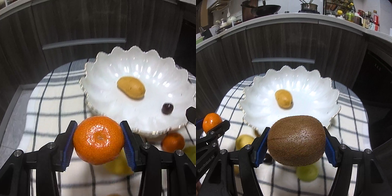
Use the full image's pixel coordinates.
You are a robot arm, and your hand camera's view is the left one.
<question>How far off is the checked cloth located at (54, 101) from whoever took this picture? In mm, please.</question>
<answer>Around 297 millimetres.</answer>
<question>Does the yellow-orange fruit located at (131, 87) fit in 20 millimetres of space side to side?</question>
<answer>no</answer>
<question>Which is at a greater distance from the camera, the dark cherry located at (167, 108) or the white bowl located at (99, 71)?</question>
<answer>I think the white bowl.</answer>
